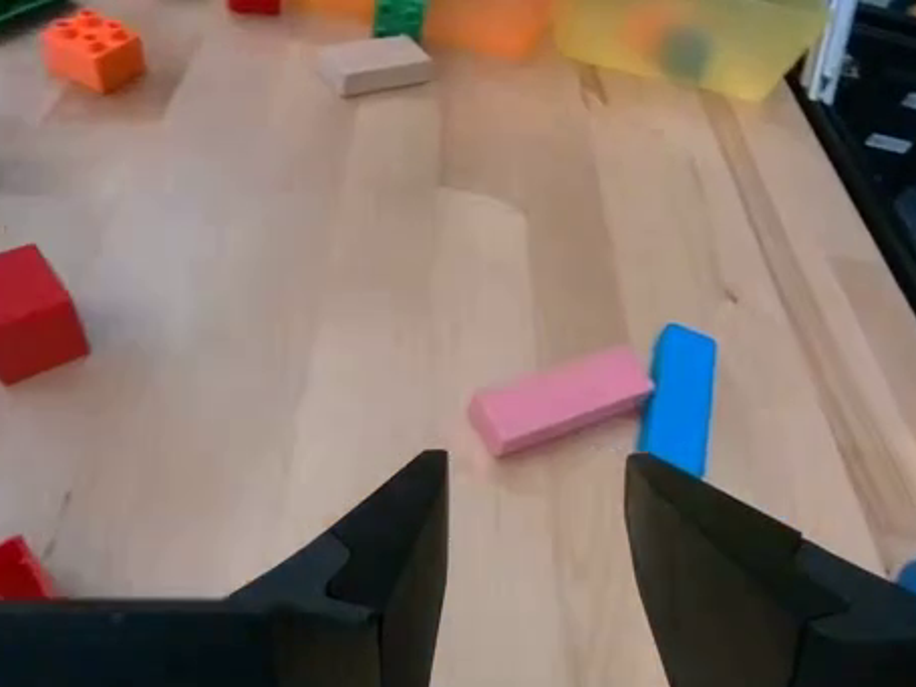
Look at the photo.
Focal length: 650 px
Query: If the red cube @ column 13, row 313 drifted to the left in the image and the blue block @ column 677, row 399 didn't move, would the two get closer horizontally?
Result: no
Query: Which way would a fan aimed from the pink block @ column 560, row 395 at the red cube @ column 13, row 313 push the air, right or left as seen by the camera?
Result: left
